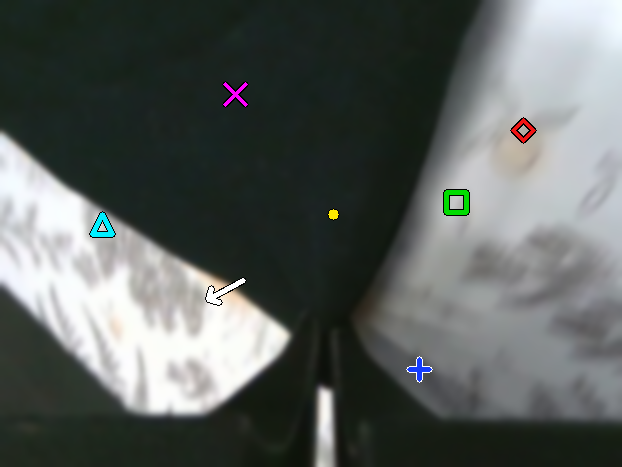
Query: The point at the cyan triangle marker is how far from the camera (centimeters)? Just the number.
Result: 22.9
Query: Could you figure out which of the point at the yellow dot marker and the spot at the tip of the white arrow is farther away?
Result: spot at the tip of the white arrow
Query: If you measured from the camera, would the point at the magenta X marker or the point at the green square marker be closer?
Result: point at the green square marker
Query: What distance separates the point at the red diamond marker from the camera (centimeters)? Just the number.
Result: 11.4
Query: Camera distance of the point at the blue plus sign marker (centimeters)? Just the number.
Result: 14.2
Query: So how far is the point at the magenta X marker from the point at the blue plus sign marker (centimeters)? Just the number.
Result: 9.3
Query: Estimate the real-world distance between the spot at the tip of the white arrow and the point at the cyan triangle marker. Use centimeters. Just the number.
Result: 6.6
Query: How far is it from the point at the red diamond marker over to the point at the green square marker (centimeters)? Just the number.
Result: 2.2
